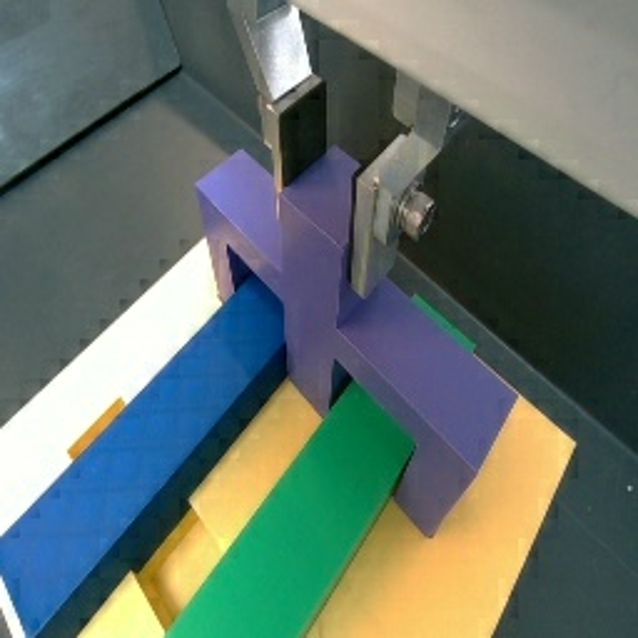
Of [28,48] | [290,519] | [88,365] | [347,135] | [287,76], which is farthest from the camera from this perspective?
[28,48]

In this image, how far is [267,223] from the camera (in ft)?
0.62

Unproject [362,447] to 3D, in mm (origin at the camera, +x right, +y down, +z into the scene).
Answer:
(22, 42, 170)

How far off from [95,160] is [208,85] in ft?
0.43

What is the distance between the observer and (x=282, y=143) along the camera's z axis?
0.14 meters

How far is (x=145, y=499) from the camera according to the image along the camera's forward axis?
16.5cm

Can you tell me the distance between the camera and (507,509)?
186mm

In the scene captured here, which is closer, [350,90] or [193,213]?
[350,90]

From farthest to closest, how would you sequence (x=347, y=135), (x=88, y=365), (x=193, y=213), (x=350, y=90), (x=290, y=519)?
(x=193, y=213) → (x=347, y=135) → (x=350, y=90) → (x=88, y=365) → (x=290, y=519)

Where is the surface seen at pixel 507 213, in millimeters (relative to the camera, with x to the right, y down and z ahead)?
(125, -51, 248)

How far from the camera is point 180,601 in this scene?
19.4 cm

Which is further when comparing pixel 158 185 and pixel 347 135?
pixel 158 185

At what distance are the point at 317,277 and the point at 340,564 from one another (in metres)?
0.08

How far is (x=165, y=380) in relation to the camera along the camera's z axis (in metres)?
0.19

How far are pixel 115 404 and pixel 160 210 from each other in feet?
0.59

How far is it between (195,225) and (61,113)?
18.0 centimetres

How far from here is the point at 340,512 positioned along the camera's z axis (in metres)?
0.16

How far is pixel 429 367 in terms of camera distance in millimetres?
153

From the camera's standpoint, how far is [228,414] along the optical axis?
0.606ft

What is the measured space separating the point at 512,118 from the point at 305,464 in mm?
130

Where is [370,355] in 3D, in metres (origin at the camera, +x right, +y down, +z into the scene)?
(0.023, 0.011, 0.156)

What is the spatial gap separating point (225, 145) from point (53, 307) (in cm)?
18.9
